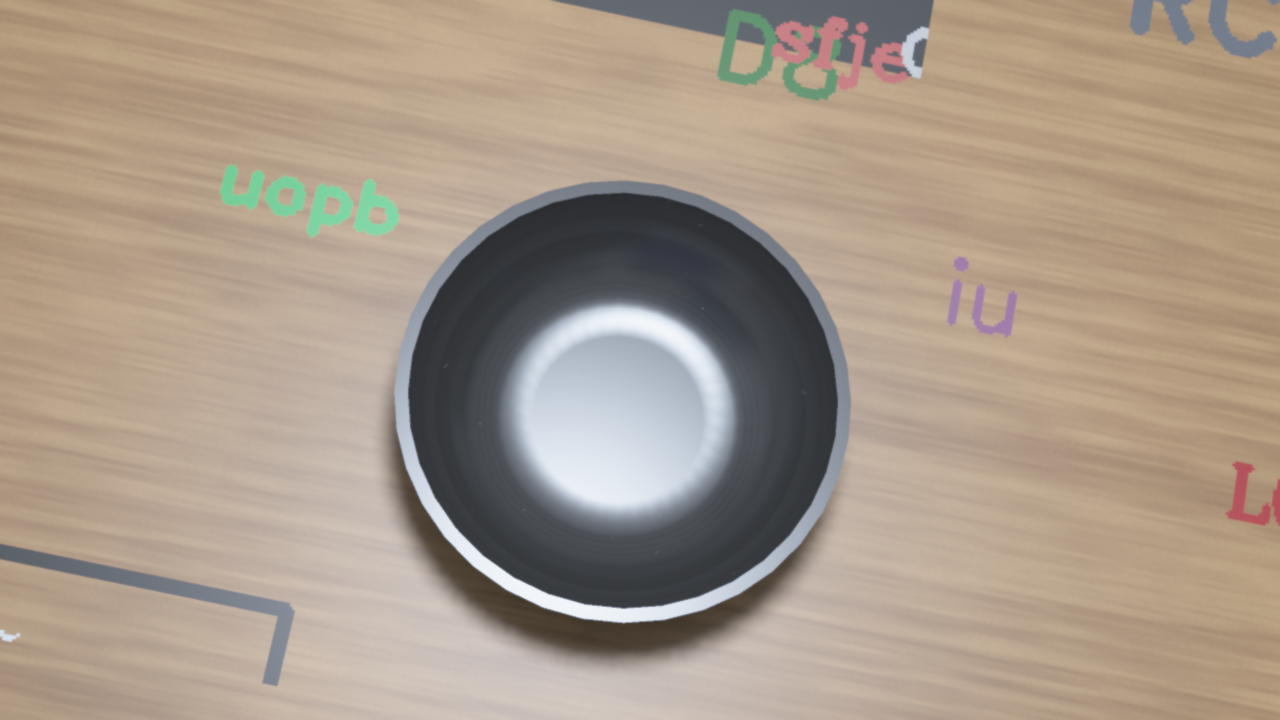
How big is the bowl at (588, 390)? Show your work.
Actual size ≈ 10.3 cm
Endpoints: (403, 338), (841, 463)
Apparent size = sqrt((841 - 403)^2 + (463 - 338)^2) = 455 px
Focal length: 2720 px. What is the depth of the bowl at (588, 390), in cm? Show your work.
Depth = focal length * actual size / apparent size = 2720 * 10.3 / 455 = 61.6 cm
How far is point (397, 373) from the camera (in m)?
0.615
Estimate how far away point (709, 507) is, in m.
0.631
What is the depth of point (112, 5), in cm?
65.9
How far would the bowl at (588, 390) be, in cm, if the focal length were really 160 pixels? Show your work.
Depth = focal length * actual size / apparent size = 160 * 10.3 / 455 = 3.6 cm
